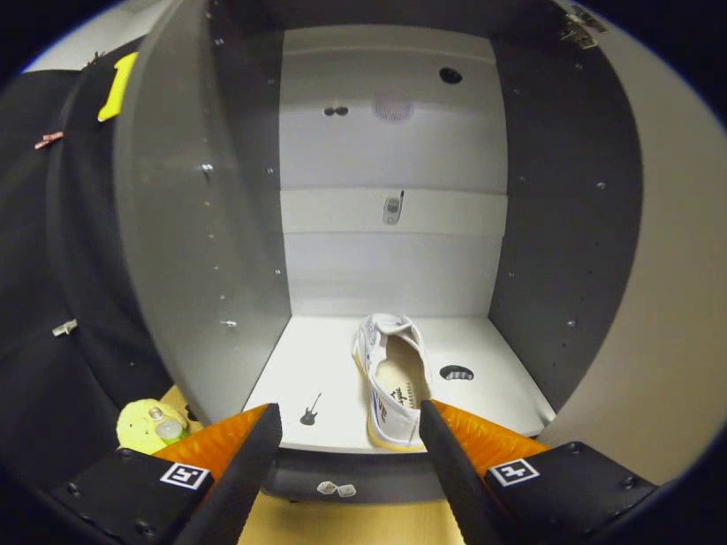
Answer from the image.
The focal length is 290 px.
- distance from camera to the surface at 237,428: 10.3 cm
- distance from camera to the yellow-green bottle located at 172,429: 35.0 cm
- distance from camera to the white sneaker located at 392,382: 30.0 cm
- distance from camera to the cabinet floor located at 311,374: 32.0 cm
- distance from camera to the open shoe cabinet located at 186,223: 17.7 cm
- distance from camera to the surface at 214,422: 18.9 cm
